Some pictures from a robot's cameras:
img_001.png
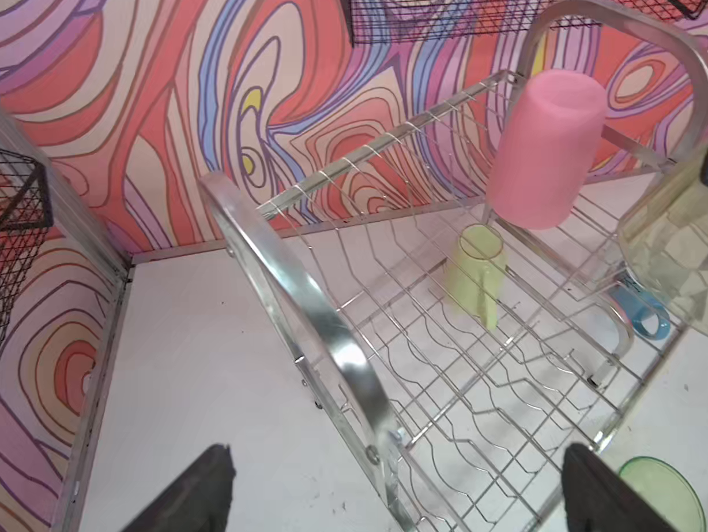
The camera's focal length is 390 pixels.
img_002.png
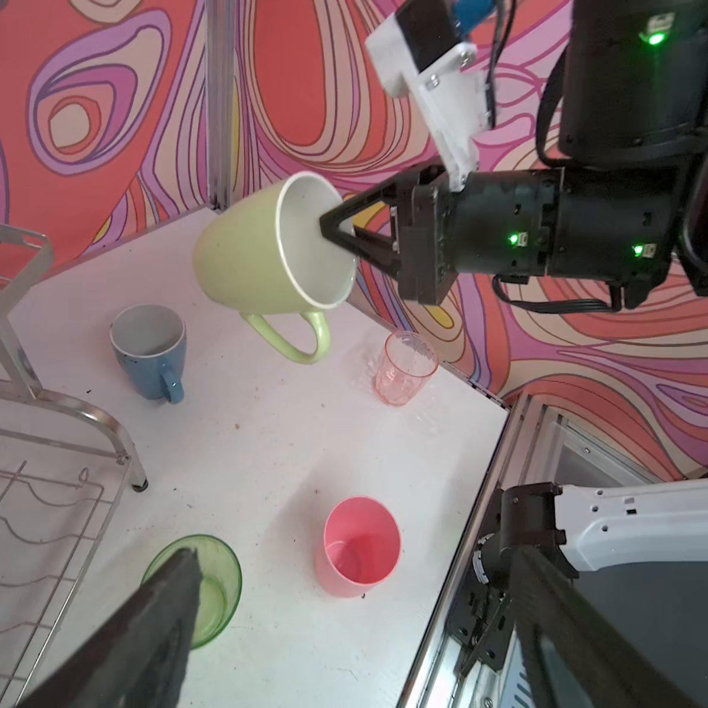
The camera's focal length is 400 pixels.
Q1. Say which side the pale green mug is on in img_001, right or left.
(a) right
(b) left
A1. (a) right

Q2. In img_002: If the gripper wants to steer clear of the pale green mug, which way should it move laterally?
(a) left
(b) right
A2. (b) right

